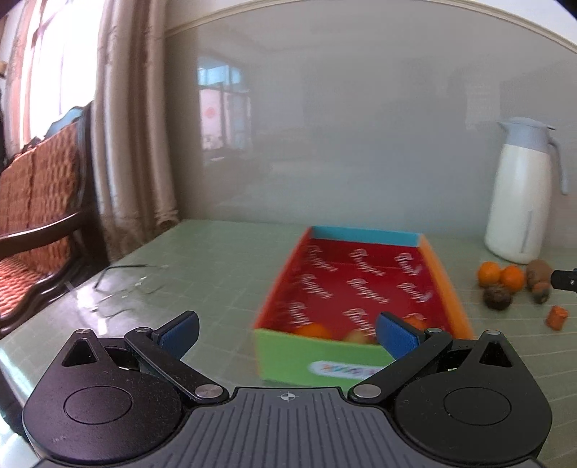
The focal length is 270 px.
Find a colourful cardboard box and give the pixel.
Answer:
[438,266]

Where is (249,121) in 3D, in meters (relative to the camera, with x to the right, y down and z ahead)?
(-0.089, -0.289, 0.559)

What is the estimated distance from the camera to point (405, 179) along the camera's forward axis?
0.51 metres

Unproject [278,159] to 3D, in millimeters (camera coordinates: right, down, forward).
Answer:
(-21, -198, 574)

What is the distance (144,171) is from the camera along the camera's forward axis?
595 millimetres

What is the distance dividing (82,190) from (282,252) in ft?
2.06

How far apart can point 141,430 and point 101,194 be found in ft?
2.26

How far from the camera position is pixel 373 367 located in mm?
173

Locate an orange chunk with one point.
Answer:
[557, 318]

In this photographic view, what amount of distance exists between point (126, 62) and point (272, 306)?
2.194 feet

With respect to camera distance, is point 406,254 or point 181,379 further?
point 406,254

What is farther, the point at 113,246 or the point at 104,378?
the point at 113,246

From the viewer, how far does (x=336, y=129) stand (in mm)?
513

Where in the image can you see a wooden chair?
(40, 202)

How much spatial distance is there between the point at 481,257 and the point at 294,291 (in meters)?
0.36

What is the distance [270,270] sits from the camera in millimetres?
394

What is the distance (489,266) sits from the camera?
308 mm

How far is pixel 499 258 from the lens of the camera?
39.4 cm

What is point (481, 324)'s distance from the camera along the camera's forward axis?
24.9cm

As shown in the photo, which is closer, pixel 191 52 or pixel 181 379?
pixel 181 379
